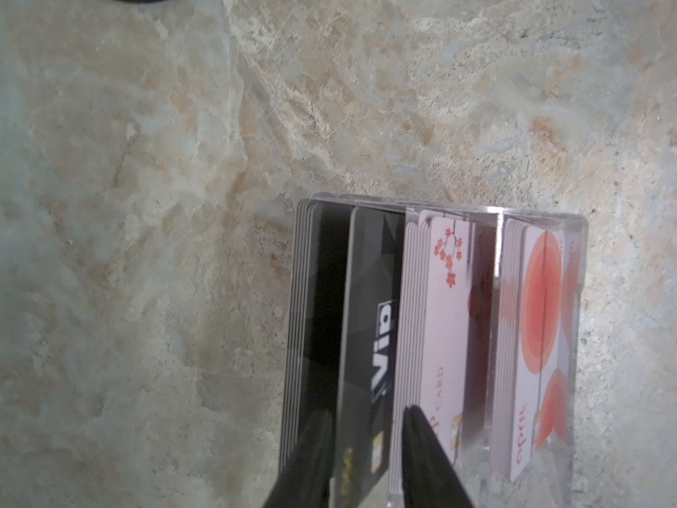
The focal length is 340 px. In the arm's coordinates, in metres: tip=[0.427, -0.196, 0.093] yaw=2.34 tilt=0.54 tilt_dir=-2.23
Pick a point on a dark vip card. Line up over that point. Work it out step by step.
Dark vip card: at (370, 316)
Spot straight below the gripper: (370, 404)
Error right in the image ≈ 0.000 m
Error up in the image ≈ 0.025 m
Image right, in the arm's axes = (cos(yaw), sin(yaw)) = (cos(2.34), sin(2.34)) = (-0.696, 0.718)
Image up, in the arm's axes = (-sin(yaw), cos(yaw)) = (-0.718, -0.696)
Move = error right · image right + error up · image up = 0.000 · (-0.696, 0.718) + 0.025 · (-0.718, -0.696) = (-0.018, -0.017) m
Goal = tip + move = (0.427, -0.196) + (-0.018, -0.017) = (0.409, -0.213) m
Length of the move = √((-0.018)² + (-0.017)²) = 0.025 m
Lined up already (within 0.02 m)? 0.025 ≥ 0.02, so no
